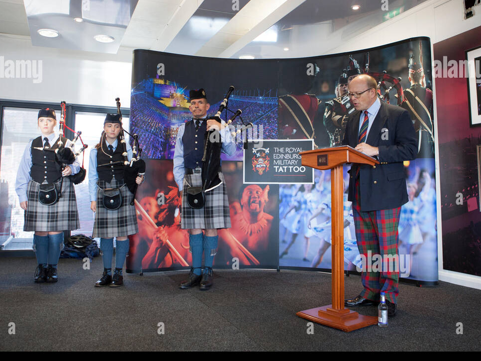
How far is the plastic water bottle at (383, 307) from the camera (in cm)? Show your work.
Edge pixels: (383, 292), (382, 326)
True span: about 21.7 cm
Span in pixels = sqrt((383 - 382)^2 + (326 - 292)^2) = 34 px
Focal length: about 400 px
Depth = focal length * true span / span in pixels = 400 * 21.7 / 34 = 255.3 cm
